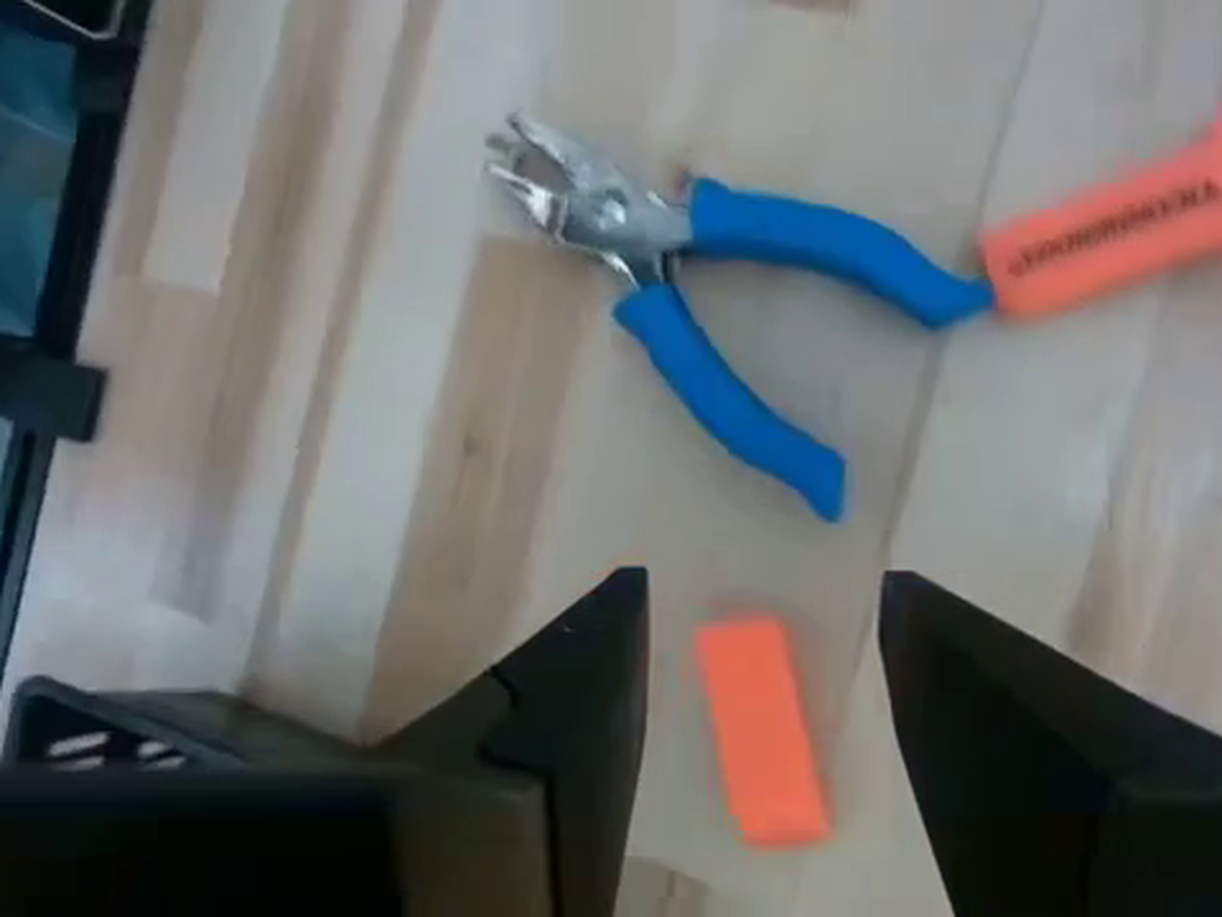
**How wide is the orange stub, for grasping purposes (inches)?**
0.9

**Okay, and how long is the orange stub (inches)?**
2.3

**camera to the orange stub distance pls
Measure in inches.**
8.0

